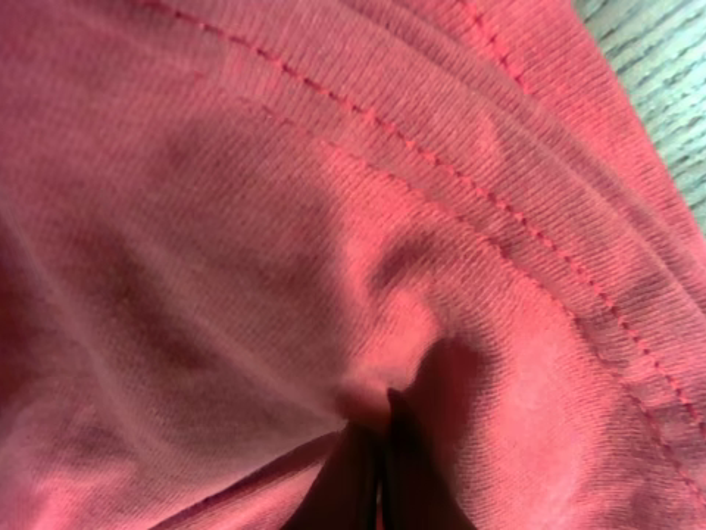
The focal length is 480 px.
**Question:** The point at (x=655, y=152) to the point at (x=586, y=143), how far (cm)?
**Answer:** about 1.0cm

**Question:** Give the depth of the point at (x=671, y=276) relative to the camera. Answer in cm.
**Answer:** about 6.8cm

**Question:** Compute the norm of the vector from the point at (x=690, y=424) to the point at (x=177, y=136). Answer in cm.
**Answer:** about 9.1cm

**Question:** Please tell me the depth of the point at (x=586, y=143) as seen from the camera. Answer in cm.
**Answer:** about 6.2cm

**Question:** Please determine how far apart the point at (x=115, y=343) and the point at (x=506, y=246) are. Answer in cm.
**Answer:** about 6.4cm

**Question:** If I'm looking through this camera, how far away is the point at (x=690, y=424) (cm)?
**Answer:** about 7.6cm

